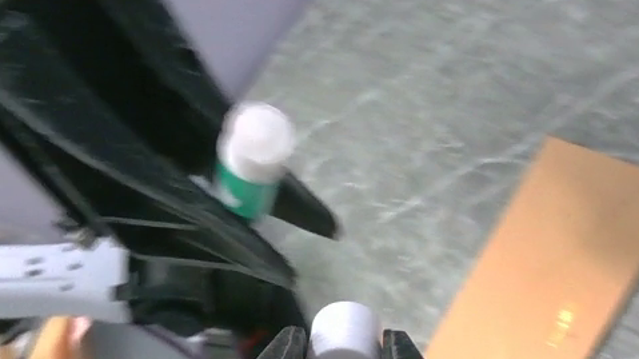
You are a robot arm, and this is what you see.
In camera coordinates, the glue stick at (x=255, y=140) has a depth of 16.3 cm.
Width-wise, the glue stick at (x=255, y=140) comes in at 2.1 cm.
